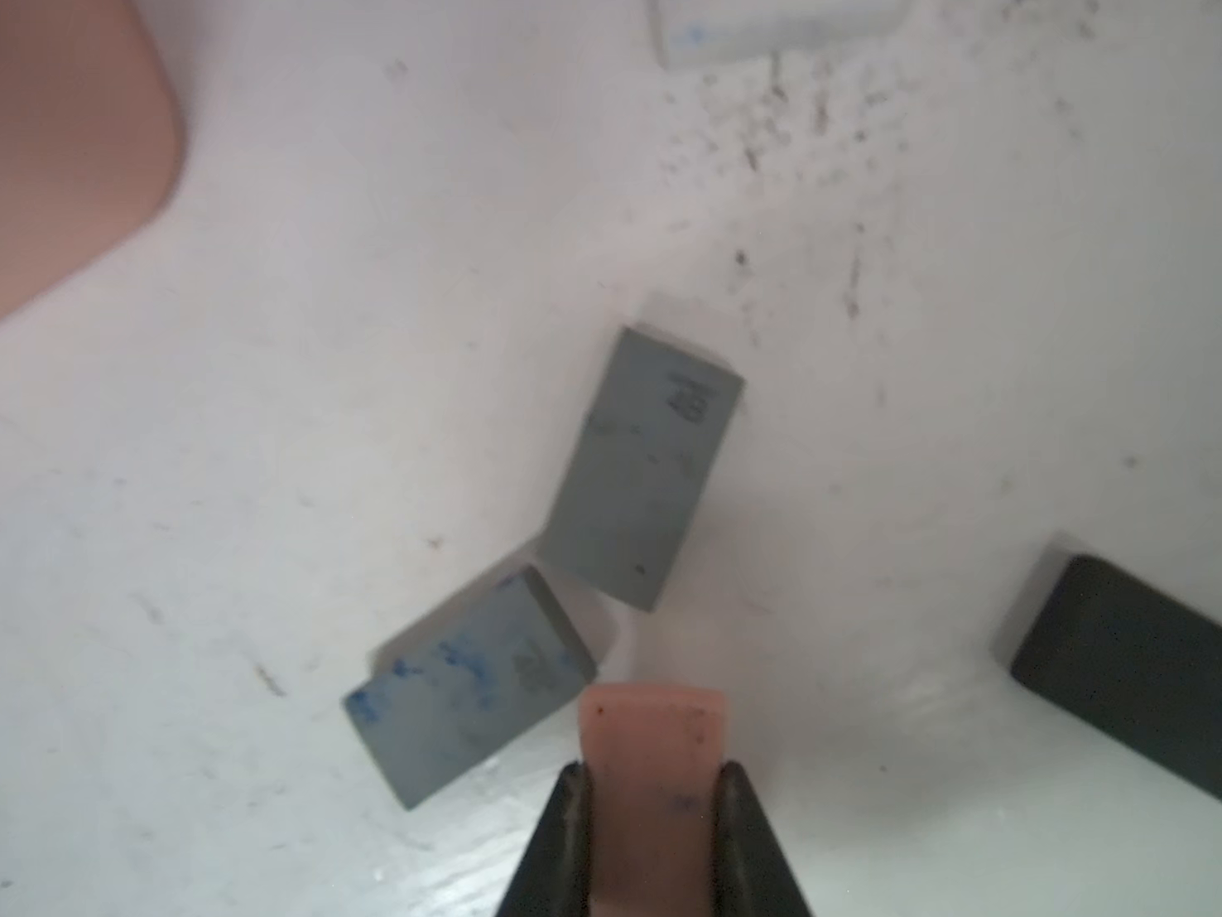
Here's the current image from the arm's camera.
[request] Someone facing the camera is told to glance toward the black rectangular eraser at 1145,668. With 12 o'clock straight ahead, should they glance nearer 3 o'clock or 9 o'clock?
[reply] 9 o'clock
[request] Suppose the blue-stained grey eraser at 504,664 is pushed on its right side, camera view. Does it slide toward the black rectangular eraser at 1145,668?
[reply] no
